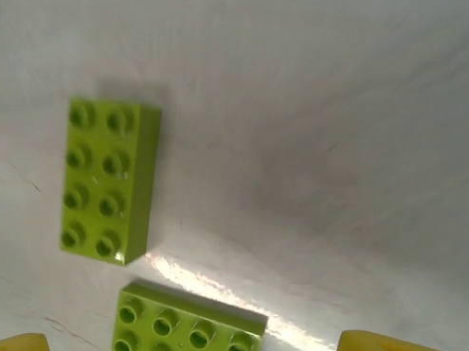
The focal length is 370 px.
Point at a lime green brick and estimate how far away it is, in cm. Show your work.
Location: (113, 134)
Opposite edges: (98, 259), (116, 102)
Size in pixels = sqrt((116 - 98)^2 + (259 - 102)^2) = 158 px
Real size: about 6.0 cm
Depth = focal length * real size / size in pixels = 370 * 6.0 / 158 = 14.1 cm
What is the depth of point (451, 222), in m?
0.12
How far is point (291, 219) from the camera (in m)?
0.14
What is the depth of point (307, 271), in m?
0.14
